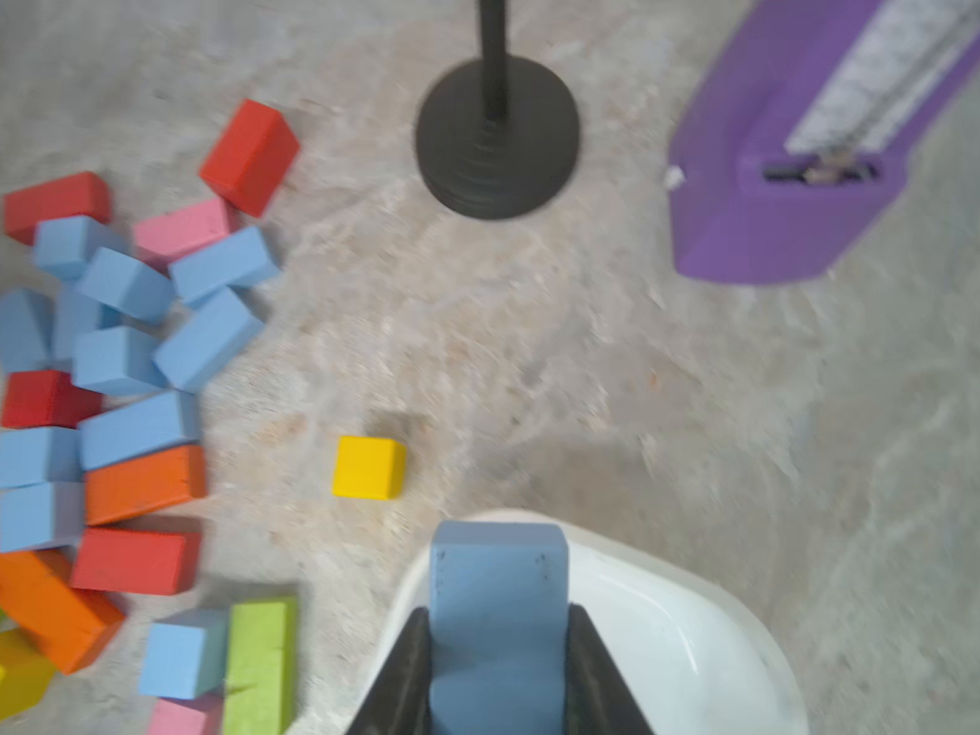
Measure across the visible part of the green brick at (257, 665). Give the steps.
Physical size ≈ 3.5 cm
Edge pixels: (227, 664), (294, 667)
Size in pixels = √((294 − 227)² + (667 − 664)²) = 67 px
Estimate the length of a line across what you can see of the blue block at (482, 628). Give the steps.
Physical size ≈ 2.7 cm
Edge pixels: (430, 628), (566, 628)
Size in pixels = 566 − 430 = 136 px
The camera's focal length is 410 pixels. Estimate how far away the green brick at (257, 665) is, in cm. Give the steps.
Distance from the camera = focal length × physical size / size in pixels = 410 × 3.5 / 67 = 21.4 cm
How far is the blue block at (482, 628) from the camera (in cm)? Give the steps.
Distance from the camera = focal length × physical size / size in pixels = 410 × 2.7 / 136 = 8.1 cm
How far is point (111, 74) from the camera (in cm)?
33.5
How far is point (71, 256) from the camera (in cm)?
26.0
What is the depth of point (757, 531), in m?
0.23
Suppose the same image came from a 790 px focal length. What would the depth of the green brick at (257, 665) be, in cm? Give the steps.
Distance from the camera = focal length × physical size / size in pixels = 790 × 3.5 / 67 = 41.3 cm
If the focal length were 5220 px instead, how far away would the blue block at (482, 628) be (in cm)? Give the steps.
Distance from the camera = focal length × physical size / size in pixels = 5220 × 2.7 / 136 = 103.6 cm
